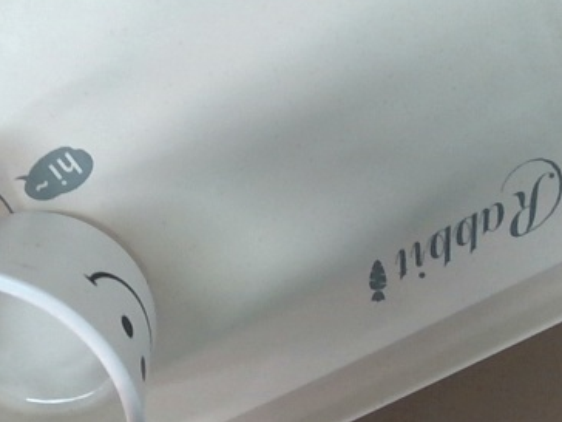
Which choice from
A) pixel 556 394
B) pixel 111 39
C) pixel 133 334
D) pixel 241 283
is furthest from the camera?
pixel 556 394

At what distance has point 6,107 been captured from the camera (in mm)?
212

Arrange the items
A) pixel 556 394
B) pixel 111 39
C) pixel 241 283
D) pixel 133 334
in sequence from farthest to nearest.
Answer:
pixel 556 394
pixel 241 283
pixel 111 39
pixel 133 334

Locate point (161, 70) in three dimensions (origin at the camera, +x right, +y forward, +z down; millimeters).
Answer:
(-43, 217, -51)

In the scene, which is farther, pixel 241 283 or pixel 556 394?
pixel 556 394

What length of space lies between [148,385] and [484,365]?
0.142 meters

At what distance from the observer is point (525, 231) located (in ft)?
0.815

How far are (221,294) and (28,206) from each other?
0.268 feet

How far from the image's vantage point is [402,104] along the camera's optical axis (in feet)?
0.758

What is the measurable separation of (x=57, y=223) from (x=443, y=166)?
0.481ft

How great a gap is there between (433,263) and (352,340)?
0.045 meters

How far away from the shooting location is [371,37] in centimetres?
22.4

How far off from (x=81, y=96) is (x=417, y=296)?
15.3 cm

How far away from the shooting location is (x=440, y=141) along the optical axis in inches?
9.30

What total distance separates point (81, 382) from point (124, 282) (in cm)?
6.6

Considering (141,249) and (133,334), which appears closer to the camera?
(133,334)

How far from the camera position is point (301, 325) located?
0.244 metres

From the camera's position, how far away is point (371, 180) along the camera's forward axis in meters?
0.236

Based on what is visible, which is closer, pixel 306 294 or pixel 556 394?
pixel 306 294

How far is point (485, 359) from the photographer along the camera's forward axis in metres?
0.257

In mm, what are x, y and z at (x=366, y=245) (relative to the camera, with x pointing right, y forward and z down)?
(33, 241, 14)

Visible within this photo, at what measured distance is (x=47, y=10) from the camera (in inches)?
8.15

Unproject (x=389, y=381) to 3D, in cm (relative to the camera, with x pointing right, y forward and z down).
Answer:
(4.5, 24.9, 7.1)
